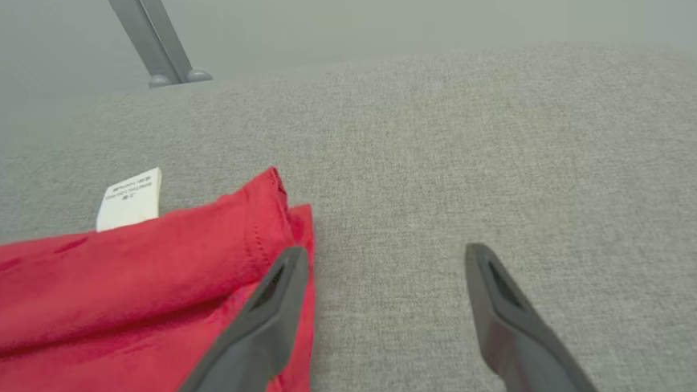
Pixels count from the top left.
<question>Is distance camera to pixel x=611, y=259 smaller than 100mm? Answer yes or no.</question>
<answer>no</answer>
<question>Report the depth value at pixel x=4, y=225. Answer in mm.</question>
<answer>230mm</answer>
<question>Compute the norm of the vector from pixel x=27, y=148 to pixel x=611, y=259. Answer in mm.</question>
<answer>375mm</answer>
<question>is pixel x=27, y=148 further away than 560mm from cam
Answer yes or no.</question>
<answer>no</answer>
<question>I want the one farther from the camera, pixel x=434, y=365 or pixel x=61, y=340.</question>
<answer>pixel x=61, y=340</answer>
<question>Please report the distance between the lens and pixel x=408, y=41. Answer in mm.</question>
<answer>650mm</answer>
